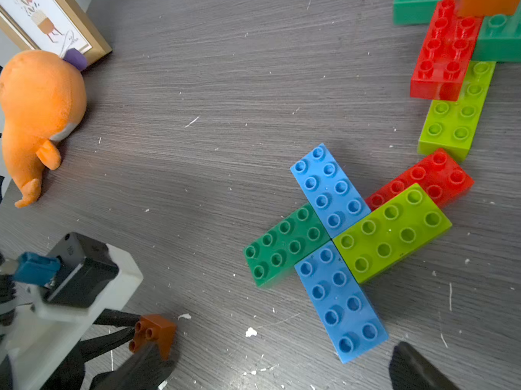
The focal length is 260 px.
What's the actual width across the blue brick at 351,321? In millimetres, please.
31 millimeters.
how long is the lime brick at 406,222
In millimetres, please.
63 millimeters.
How far off is the lime brick at 406,222 from whoever took this picture? In millimetres, please.
160 millimeters.
